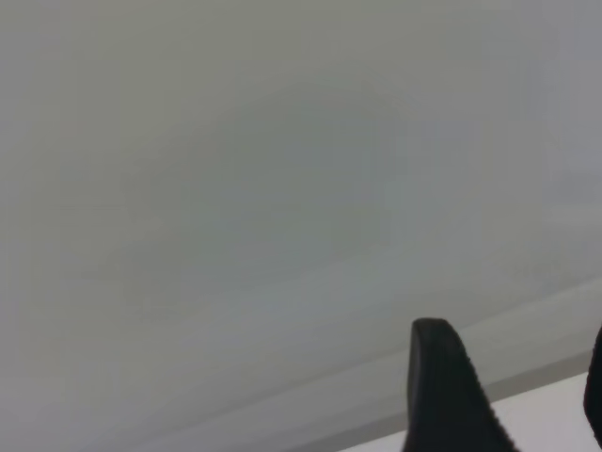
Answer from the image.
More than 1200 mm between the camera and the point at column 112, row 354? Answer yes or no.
no
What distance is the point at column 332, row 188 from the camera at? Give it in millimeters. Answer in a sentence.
The distance between the lens and the point at column 332, row 188 is 407 mm.
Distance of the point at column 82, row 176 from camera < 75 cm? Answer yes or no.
yes
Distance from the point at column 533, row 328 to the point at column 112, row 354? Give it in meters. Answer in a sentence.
The real-world distance between the point at column 112, row 354 and the point at column 533, row 328 is approximately 0.379 m.
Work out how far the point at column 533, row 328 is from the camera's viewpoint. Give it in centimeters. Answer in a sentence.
The z-distance from the camera to the point at column 533, row 328 is 54.5 cm.
